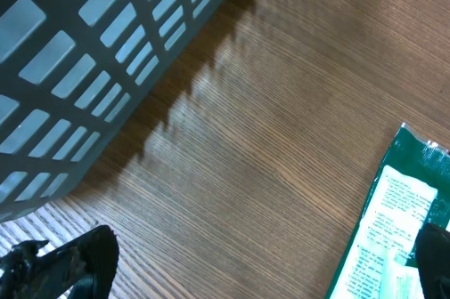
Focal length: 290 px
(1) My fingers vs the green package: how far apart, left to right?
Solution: Centering the tool tip on the green package calls for a sideways translation of 15.0 centimetres to the right.
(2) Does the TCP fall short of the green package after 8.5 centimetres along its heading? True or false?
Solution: True
